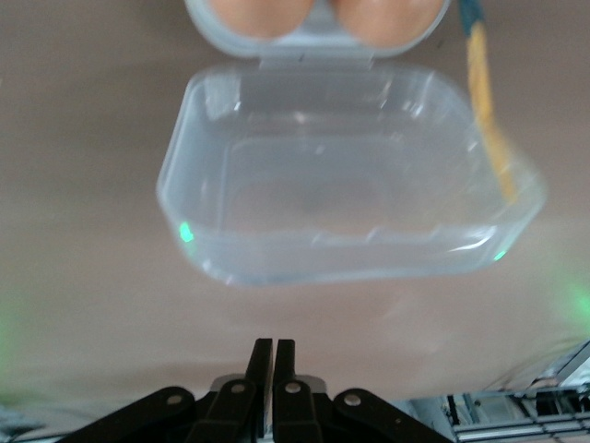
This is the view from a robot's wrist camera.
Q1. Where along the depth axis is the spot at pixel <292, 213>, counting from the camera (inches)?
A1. About 10.0 inches from the camera.

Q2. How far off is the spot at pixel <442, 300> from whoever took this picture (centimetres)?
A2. Roughly 38.0 centimetres.

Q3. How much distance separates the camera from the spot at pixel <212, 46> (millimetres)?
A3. It's 167 millimetres away.

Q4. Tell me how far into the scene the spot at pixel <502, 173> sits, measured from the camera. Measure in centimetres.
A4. Looks like 24.6 centimetres.

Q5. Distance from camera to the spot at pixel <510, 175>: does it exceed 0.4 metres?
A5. No

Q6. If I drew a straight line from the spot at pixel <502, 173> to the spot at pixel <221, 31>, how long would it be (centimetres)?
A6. Just about 20.8 centimetres.

